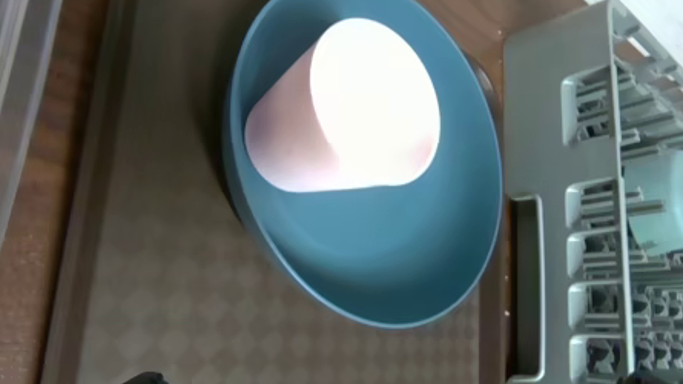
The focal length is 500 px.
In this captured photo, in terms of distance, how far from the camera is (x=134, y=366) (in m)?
0.23

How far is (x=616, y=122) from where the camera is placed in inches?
14.60

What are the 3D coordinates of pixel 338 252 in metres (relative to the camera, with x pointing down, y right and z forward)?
(0.037, -0.001, 0.306)

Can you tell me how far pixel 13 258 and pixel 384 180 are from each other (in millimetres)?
155

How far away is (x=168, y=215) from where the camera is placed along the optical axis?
0.25 metres

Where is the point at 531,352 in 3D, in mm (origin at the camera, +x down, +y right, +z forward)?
(128, 152, 379)

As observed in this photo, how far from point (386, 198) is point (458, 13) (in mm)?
201

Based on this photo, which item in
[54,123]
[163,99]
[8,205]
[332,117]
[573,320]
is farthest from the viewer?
[573,320]

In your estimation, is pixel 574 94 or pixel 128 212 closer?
pixel 128 212

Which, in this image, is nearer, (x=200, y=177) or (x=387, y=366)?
(x=200, y=177)

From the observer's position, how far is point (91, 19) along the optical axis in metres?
0.25

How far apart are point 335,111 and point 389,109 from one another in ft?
0.10

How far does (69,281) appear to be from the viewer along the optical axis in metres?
0.22

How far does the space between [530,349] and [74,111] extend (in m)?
0.35

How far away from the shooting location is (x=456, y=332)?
361 mm

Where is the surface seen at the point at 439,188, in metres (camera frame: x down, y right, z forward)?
(-0.003, 0.072, 0.357)

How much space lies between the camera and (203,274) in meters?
0.26

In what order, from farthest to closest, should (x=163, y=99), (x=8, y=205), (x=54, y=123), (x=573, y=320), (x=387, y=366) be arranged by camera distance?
(x=573, y=320)
(x=387, y=366)
(x=163, y=99)
(x=54, y=123)
(x=8, y=205)

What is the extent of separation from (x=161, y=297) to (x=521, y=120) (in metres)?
0.34

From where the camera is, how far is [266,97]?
250 mm

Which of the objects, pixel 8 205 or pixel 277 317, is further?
pixel 277 317

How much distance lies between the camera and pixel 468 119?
35.0 centimetres

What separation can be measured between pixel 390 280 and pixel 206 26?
0.596 ft
